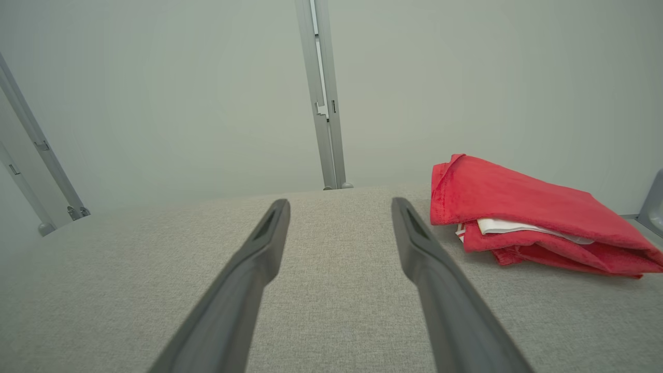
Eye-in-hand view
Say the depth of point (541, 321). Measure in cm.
22.2 centimetres.

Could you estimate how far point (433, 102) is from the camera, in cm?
59.4 centimetres.

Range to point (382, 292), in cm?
26.7 centimetres.

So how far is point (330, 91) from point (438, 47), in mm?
256 millimetres.

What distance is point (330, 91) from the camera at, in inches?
24.4 inches.

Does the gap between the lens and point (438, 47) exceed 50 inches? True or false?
False.

